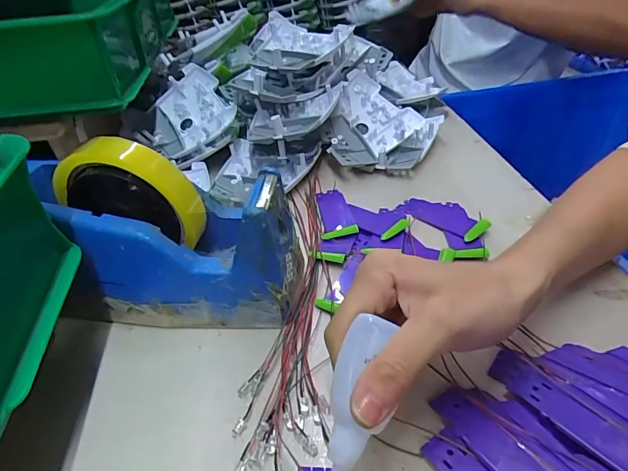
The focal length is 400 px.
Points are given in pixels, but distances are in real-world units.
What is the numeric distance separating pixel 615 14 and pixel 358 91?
37.7cm

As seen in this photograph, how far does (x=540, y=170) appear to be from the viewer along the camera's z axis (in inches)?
29.07

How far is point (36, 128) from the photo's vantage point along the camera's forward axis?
348 mm

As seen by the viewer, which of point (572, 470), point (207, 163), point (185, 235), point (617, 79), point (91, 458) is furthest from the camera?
point (617, 79)

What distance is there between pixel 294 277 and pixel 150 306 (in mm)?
101

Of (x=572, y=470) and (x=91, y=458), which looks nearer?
(x=572, y=470)

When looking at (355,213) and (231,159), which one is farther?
(231,159)

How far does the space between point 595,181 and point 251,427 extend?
0.980 ft

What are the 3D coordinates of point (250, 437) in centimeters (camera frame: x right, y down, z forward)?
(-3.6, 11.3, 22.5)

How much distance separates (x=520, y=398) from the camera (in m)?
0.223

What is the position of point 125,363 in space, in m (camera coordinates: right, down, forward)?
(-0.126, 0.086, 0.270)

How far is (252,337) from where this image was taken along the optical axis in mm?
278

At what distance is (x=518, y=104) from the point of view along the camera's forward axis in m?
0.726

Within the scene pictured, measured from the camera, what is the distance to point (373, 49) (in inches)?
19.49

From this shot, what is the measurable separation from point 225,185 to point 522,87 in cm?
61.5

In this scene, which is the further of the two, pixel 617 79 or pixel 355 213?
pixel 617 79

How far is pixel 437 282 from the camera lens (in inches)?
7.74

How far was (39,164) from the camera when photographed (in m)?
0.287

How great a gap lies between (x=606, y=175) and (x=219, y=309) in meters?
0.304

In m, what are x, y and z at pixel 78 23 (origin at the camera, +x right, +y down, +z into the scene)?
(-0.184, -0.166, 0.314)

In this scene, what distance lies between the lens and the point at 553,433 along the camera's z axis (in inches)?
8.05

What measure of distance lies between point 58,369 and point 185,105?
29.9cm

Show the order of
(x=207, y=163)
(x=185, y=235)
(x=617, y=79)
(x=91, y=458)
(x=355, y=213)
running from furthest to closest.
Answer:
(x=617, y=79)
(x=207, y=163)
(x=355, y=213)
(x=185, y=235)
(x=91, y=458)
